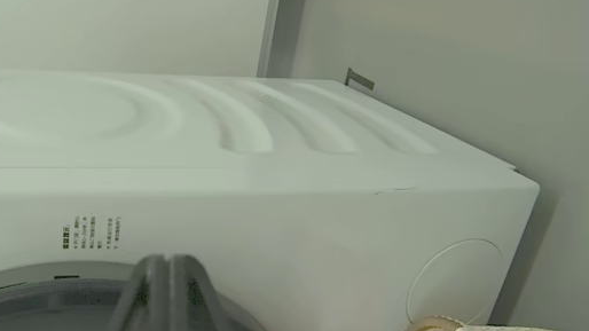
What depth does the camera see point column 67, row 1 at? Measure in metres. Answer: 0.931
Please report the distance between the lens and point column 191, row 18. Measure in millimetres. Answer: 1017
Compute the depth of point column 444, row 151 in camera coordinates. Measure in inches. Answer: 25.0
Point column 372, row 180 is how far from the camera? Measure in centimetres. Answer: 52.5
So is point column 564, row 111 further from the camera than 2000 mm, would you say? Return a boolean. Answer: False
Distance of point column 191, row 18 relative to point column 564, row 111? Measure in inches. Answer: 24.2
